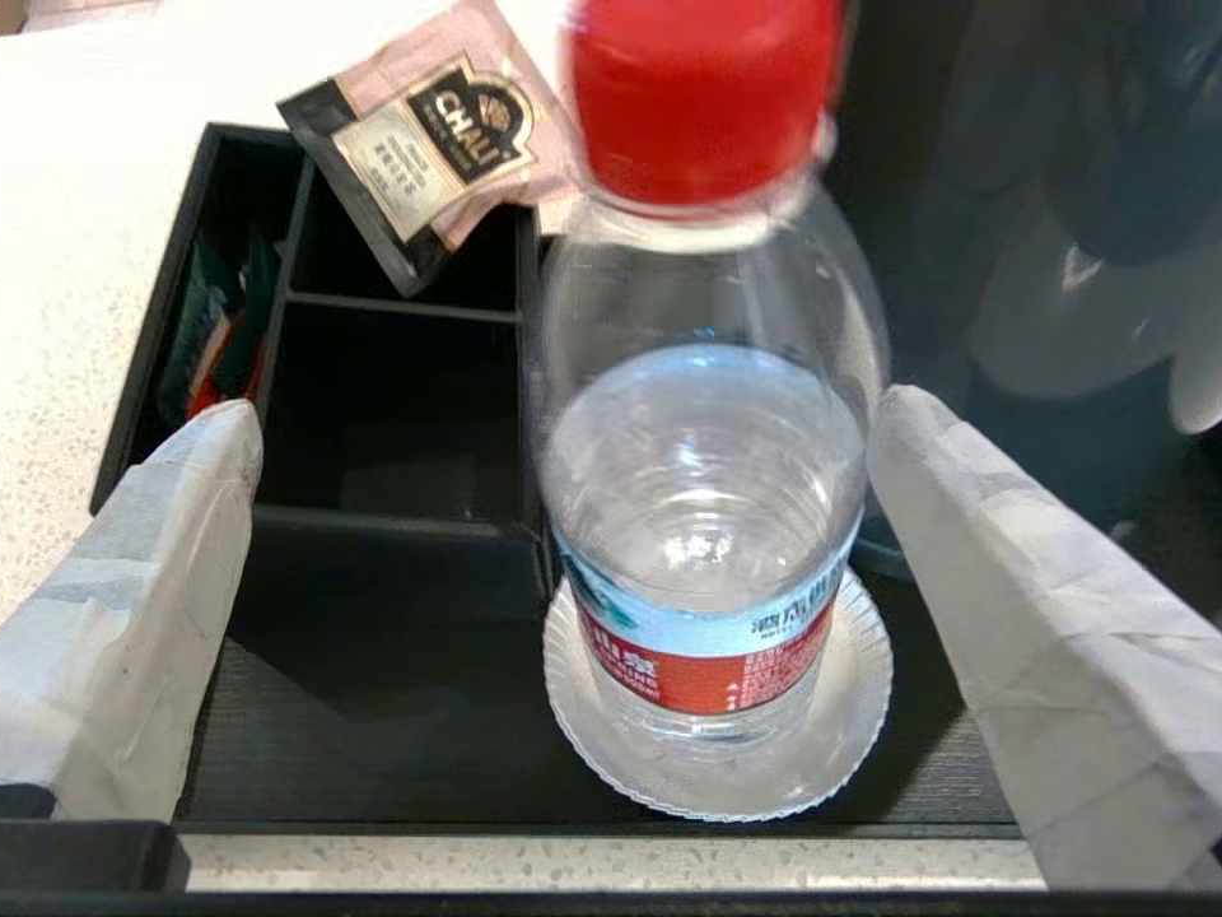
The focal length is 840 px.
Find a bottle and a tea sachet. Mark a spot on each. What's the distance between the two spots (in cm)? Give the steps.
Bottle: at (708, 510), depth: about 13.8 cm
Tea sachet: at (428, 140), depth: about 31.9 cm
Gap across the image: about 14.5 cm
Depth gap = 31.9 - 13.8 = 18.1 cm
Total distance = sqrt(gap across the image^2 + depth gap^2) = sqrt(14.5^2 + 18.1^2) = 23.2 cm
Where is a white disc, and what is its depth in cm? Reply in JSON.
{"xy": [821, 752], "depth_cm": 24.6}
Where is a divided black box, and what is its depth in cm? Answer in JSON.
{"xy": [390, 406], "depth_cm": 31.5}
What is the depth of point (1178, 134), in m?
0.145
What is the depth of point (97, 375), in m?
0.396
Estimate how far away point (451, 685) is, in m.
0.279
